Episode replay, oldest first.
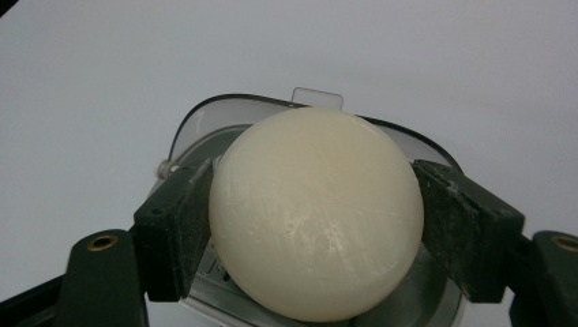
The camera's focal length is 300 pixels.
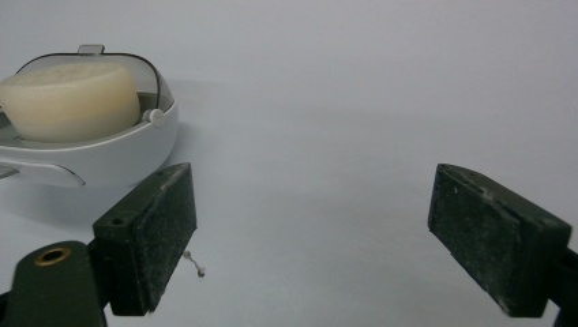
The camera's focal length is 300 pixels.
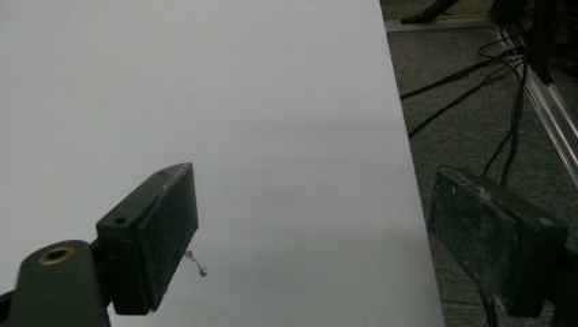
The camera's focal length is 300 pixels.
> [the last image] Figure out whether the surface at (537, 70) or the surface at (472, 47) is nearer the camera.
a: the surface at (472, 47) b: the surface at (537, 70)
b
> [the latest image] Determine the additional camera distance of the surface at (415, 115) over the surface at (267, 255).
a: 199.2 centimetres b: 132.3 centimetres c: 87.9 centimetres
c
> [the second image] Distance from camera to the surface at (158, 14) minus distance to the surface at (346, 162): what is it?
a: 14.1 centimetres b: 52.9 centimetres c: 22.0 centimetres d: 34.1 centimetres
a
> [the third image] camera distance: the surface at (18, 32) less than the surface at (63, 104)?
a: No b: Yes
a
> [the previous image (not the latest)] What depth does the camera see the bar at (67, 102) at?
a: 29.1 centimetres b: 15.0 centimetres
b
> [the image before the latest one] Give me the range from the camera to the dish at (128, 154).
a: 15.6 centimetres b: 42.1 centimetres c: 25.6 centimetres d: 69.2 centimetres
a
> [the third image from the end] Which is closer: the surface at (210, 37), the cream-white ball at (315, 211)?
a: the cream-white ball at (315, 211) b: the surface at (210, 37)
a
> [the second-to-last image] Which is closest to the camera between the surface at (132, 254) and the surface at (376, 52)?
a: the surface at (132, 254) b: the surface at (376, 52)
a
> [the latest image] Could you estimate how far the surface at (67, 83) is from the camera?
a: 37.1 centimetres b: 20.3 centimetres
b
